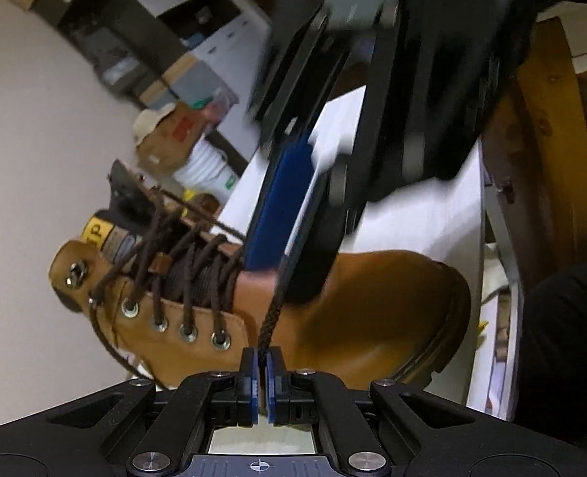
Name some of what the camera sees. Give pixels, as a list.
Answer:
- brown lace [271,321]
- tan leather boot [346,321]
- white table [415,218]
- wooden chair [547,140]

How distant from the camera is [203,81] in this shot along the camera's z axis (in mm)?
2286

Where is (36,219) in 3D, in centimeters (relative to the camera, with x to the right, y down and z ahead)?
(-123.7, -11.9, 146.3)

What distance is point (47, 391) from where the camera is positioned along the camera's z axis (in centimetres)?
128.6

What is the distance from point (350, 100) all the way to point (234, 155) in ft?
6.13

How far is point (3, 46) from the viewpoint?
4.591ft

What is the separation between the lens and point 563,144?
16.94 inches

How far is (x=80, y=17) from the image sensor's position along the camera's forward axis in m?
1.87

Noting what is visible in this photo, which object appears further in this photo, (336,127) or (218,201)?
(218,201)

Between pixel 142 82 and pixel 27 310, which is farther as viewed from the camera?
pixel 142 82

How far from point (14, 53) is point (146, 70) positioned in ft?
3.09

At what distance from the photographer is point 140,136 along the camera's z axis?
6.547ft

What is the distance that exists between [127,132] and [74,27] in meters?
0.92

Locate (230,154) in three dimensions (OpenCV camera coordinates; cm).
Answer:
(-39.5, -54.1, 228.8)

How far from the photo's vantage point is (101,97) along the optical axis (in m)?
1.93

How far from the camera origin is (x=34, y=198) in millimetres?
1472

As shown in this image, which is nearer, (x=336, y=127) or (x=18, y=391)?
(x=336, y=127)

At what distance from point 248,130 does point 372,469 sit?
2.51m
